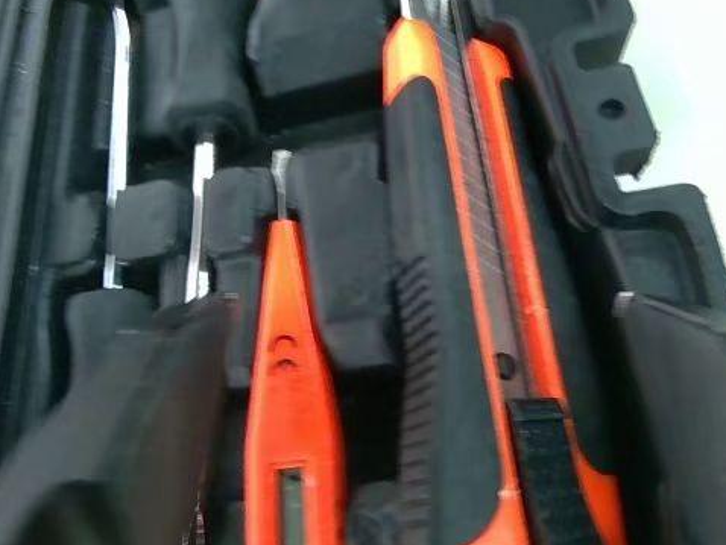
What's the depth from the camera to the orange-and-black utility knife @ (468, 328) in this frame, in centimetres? That's 9.9 cm.
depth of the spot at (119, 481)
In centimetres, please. It's 6.0 cm away.
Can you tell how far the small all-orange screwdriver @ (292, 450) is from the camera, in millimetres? That's 107 mm.
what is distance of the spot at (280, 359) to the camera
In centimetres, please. 11.5 cm.
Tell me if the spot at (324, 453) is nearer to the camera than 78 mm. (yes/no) no
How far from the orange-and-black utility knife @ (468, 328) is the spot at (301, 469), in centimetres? Just about 3.9 cm.
